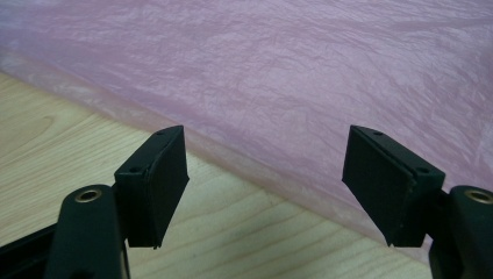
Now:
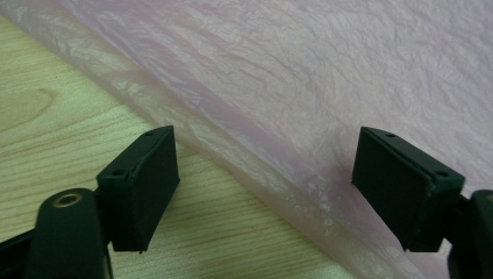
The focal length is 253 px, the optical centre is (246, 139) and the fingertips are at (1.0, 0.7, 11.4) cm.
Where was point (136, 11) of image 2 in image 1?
[93, 60]
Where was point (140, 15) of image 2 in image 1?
[96, 62]
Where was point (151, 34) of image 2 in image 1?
[103, 69]
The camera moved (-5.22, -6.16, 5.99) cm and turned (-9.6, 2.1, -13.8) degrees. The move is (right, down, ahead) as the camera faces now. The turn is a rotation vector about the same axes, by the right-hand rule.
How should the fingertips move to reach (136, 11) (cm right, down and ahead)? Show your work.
In image 1: (93, 60)
Lens distortion: small
Corrected for the turn = (93, 60) rotated by (9.6, -2.1, 13.8) degrees = (98, -32)
Shift in y = -32 - 11 = -43 px
Pixels from centre = -32 - 139 = -171 px
Depth = (focal length × move down - pixels from centre × move ahead) / shift = (253 × (-6.16) - (-171) × 5.99) / (-43) = (-1558.48 - (-1024.29)) / (-43) = -534.19 / (-43) = 12.4 cm
Right of the camera = (x - centre x) × depth / focal length = (136 - 246) × 12.4 / 253 = -5.4 cm
Down from the camera = (y - centre y) × depth / focal length = (11 - 139) × 12.4 / 253 = -6.3 cm
From the fingertips = (right, down, depth) - fingertips = (-5.4, -6.3, 12.4) - (1.0, 0.7, 11.4) = (-6.4, -7.0, 1.0) cm
Between the fingers? no
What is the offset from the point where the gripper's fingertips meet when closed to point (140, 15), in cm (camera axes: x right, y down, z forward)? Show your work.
In image 1: (96, 62)
Lens distortion: small
Corrected for the turn = (96, 62) rotated by (9.6, -2.1, 13.8) degrees = (101, -29)
Shift in y = -29 - 15 = -44 px
Pixels from centre = -29 - 139 = -168 px
Depth = (focal length × move down - pixels from centre × move ahead) / shift = (253 × (-6.16) - (-168) × 5.99) / (-44) = (-1558.48 - (-1006.32)) / (-44) = -552.16 / (-44) = 12.5 cm
Right of the camera = (x - centre x) × depth / focal length = (140 - 246) × 12.5 / 253 = -5.2 cm
Down from the camera = (y - centre y) × depth / focal length = (15 - 139) × 12.5 / 253 = -6.1 cm
From the fingertips = (right, down, depth) - fingertips = (-5.2, -6.1, 12.5) - (1.0, 0.7, 11.4) = (-6.2, -6.8, 1.1) cm
Between the fingers? no
